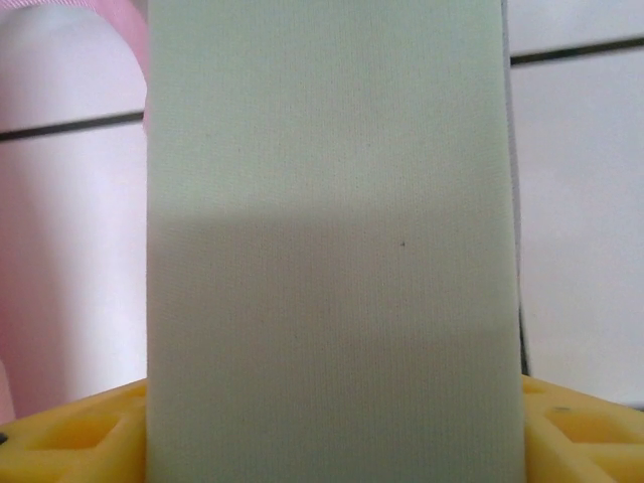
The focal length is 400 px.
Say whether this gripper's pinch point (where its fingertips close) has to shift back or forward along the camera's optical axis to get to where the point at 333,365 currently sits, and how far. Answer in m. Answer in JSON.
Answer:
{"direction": "back", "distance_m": 0.034}

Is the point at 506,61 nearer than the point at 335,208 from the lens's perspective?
No

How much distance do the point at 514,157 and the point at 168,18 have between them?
9.4cm

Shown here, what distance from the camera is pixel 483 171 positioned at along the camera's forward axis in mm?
60

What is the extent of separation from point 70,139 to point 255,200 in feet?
0.353

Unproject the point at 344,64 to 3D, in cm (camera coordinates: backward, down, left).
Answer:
(-6.3, -2.9, -0.4)

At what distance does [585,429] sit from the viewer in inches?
2.63

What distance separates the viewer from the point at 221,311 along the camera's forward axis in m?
0.061

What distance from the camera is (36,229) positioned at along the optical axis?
131 millimetres

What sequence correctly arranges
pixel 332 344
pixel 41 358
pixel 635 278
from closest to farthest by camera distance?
pixel 332 344 < pixel 635 278 < pixel 41 358

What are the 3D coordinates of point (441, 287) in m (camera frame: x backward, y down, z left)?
(-0.059, 0.006, -0.018)

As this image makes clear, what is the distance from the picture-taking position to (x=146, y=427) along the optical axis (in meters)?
0.065

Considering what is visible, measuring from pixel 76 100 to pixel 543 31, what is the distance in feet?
0.497

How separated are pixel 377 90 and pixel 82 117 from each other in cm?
11.7

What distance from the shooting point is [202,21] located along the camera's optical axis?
65mm

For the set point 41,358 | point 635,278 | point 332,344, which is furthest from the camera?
point 41,358

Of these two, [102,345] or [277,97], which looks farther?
[102,345]

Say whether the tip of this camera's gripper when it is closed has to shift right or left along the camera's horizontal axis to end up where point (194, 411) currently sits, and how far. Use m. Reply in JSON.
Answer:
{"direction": "left", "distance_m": 0.021}

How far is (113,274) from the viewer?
0.412ft

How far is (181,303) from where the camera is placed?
61 millimetres

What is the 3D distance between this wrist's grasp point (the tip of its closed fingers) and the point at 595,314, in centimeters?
7.4

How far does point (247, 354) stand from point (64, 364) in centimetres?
9.7

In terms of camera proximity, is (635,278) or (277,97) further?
(635,278)

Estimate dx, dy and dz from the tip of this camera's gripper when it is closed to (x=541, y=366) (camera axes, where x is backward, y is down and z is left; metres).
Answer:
(-0.013, -0.002, -0.057)

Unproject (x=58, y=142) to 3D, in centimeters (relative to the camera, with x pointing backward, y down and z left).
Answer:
(-13.4, -3.5, 9.0)

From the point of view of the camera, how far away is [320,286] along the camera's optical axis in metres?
0.060
